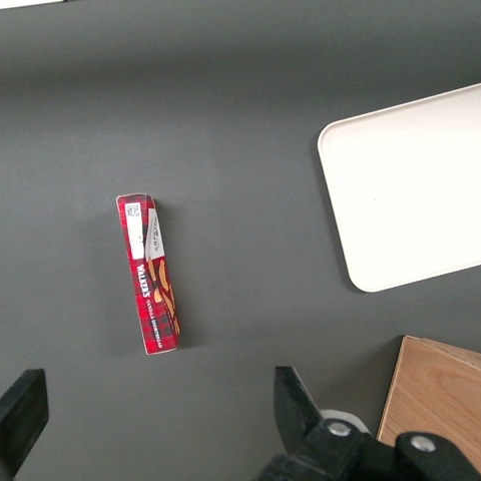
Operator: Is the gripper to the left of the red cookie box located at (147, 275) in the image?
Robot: no
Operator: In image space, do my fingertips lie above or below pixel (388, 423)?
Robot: above
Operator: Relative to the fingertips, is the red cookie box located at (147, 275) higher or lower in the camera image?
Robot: higher
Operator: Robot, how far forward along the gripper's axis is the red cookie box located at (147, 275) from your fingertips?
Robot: approx. 13 inches
